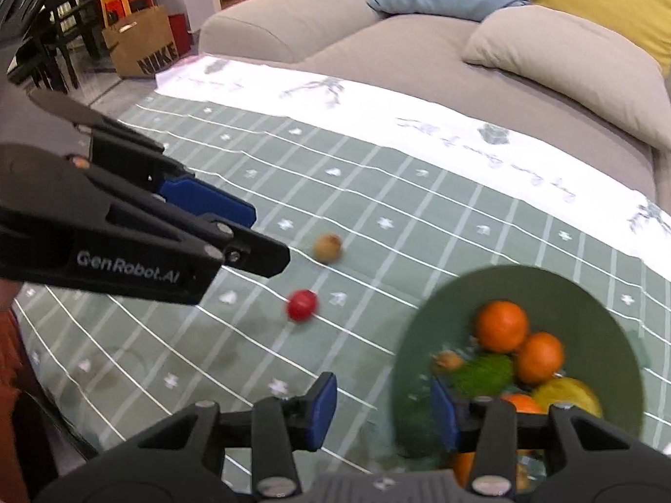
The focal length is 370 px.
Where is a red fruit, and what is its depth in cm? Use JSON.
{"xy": [302, 303], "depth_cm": 30.7}
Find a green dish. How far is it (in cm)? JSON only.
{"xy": [598, 349], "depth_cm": 25.7}
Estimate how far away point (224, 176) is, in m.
0.41
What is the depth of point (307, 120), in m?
0.47
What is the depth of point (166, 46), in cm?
129.4
